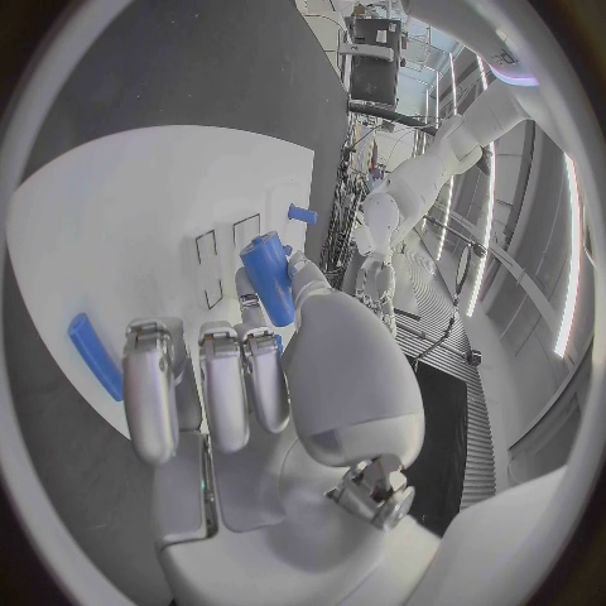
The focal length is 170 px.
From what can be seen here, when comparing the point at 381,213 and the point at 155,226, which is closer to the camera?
the point at 155,226

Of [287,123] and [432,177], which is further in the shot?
[432,177]

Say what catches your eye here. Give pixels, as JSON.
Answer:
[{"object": "small blue tube", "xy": [267, 279]}]

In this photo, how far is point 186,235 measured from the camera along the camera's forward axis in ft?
0.357

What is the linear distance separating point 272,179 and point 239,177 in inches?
2.38

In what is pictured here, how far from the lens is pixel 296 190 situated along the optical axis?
25.6cm

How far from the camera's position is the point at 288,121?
0.181 m

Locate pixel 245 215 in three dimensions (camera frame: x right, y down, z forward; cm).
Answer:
(-5.4, -7.3, 16.4)

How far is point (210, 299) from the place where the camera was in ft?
0.492

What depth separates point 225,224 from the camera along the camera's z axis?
0.467 feet

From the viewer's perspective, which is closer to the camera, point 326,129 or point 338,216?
point 326,129

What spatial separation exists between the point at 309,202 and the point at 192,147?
11.09 inches

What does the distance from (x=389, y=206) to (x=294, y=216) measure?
0.675ft

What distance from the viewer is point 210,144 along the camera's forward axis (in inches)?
3.95

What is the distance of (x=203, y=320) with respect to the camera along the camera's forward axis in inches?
5.85

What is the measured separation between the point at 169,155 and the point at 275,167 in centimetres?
13.9

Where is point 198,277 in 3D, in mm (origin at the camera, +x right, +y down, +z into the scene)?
(-84, -17, 131)

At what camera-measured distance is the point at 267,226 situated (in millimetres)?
207
